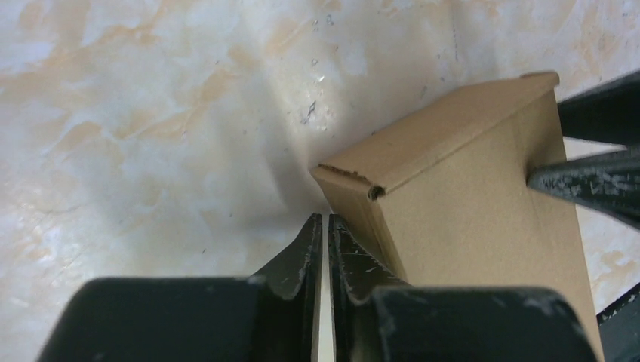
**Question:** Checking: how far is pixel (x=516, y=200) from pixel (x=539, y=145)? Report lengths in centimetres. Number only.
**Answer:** 2.4

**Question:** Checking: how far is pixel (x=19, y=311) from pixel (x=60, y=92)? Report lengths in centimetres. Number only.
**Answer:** 8.0

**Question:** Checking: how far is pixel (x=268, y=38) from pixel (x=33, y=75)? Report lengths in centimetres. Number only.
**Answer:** 8.1

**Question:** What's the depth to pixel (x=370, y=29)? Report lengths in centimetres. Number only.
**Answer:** 14.8

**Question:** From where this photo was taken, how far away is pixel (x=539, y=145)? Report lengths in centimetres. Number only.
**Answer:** 13.1

